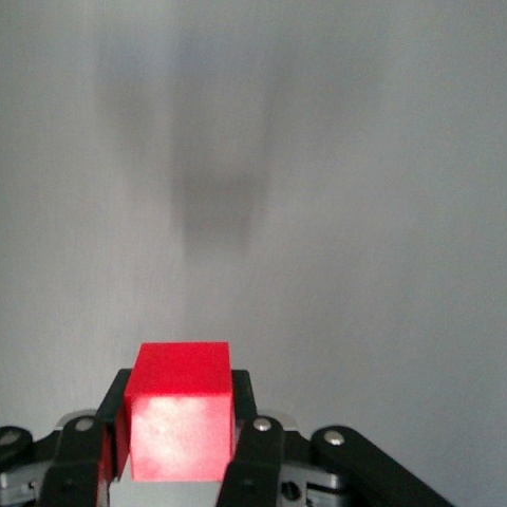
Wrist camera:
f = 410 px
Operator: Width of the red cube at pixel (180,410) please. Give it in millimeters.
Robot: I'd put it at 33 millimeters.
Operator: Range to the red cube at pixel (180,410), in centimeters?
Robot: Depth: 12.7 centimeters.
